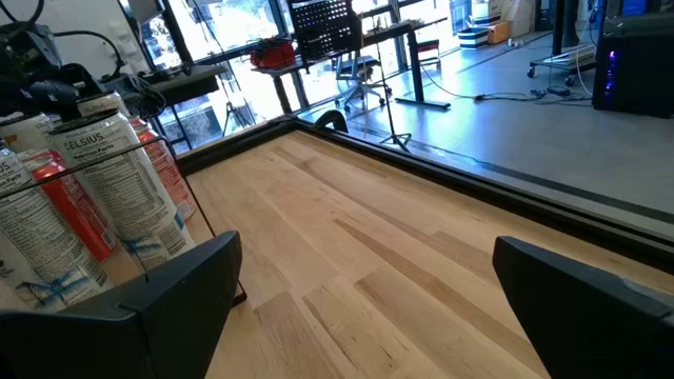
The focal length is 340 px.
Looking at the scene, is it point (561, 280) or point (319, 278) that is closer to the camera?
point (561, 280)

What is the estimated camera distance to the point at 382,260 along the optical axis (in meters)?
0.356

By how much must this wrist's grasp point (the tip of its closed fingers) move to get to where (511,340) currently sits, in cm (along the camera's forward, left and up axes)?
(13.9, -11.2, -9.0)

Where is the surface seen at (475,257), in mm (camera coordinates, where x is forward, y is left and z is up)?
(328, -127, -63)

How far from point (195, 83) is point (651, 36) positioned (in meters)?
2.662

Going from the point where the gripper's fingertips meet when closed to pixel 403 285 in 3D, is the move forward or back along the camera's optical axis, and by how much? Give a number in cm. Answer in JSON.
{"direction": "forward", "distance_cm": 20.9}

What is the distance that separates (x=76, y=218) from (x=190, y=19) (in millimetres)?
3405

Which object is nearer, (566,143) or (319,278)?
(319,278)

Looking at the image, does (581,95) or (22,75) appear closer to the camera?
(22,75)

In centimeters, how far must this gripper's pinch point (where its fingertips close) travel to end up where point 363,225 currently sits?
30.8

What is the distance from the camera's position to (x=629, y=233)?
0.294 meters

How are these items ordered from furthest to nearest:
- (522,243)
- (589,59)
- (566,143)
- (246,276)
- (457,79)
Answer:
(457,79) → (589,59) → (566,143) → (246,276) → (522,243)

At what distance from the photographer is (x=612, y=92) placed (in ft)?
7.856

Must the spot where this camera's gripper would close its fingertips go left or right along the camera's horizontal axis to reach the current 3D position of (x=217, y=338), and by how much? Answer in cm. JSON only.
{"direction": "left", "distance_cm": 4.4}

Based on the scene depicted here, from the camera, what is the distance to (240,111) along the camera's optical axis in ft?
11.423

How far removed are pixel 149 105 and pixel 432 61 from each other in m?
3.779

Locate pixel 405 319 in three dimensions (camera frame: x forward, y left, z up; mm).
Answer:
(286, -53, -107)

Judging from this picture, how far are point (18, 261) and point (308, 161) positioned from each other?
16.85 inches

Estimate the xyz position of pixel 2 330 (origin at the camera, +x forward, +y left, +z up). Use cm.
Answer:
(3.8, 3.8, -1.5)

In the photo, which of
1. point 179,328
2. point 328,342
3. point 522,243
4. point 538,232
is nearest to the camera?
point 179,328

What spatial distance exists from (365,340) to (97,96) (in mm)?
538

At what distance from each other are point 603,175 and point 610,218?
1.874 metres

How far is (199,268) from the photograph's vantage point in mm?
80

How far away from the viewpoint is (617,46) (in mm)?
2280

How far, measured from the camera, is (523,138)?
2361 mm

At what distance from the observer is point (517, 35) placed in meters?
4.649

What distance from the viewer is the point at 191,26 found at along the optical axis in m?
3.170
